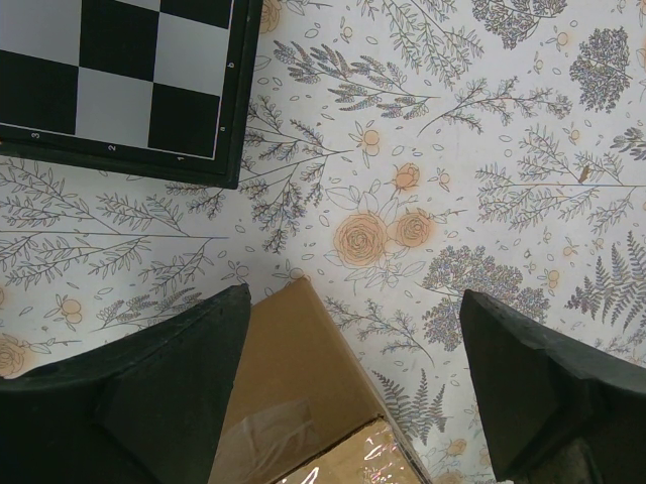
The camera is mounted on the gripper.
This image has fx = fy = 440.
1. As seen in the photo, which lies farther from the camera: point (554,310) or point (530,51)?
Point (554,310) is deeper.
2. At what distance from the camera does point (235,305) appear?
Its depth is about 13.9 cm.
3. Checking: how far is point (554,310) from point (530,51)?
It's about 21.6 cm.
4. What depth would a depth sensor at the camera report for point (560,105)?
Roughly 31.9 cm.
5. Point (65,323) — depth?
28.5 cm or so.
6. Is it more than 60 cm from the camera to point (402,283)?
no
